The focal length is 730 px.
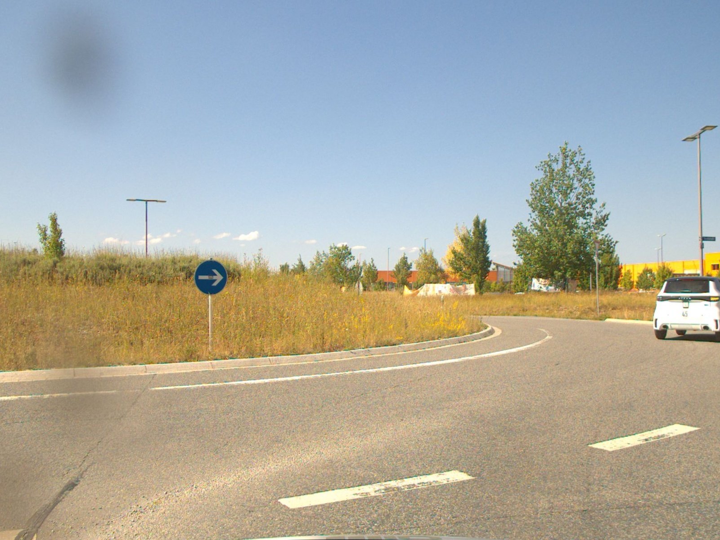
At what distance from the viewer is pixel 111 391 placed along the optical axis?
29.6 ft

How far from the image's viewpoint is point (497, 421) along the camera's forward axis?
7.30 meters

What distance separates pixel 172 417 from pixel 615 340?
39.2 feet

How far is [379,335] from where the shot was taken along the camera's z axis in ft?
47.0

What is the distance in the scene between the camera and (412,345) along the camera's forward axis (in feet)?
46.6

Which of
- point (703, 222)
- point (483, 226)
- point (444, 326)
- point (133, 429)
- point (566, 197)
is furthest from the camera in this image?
point (483, 226)

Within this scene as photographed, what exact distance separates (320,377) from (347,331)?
4327 mm

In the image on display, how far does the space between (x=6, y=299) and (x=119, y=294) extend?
93.9 inches

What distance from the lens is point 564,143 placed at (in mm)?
51512

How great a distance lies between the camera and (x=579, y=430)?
22.5ft

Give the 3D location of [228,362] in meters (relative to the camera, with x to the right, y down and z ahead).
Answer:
(-2.21, 1.49, 12.18)

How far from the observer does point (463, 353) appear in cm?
1356

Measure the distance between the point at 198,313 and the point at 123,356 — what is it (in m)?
3.81

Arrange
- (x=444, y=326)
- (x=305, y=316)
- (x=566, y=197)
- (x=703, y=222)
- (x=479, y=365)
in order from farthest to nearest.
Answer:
(x=566, y=197), (x=703, y=222), (x=444, y=326), (x=305, y=316), (x=479, y=365)

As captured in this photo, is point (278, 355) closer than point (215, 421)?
No

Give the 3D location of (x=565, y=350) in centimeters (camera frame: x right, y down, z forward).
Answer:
(395, 147, 1406)

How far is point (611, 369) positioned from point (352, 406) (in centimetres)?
492

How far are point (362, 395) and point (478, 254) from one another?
170 feet

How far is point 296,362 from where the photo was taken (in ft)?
38.7

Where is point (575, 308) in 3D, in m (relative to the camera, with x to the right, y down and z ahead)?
(11.44, 1.94, 38.86)

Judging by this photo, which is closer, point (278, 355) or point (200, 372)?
point (200, 372)

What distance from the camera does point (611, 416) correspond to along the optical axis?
24.7 feet
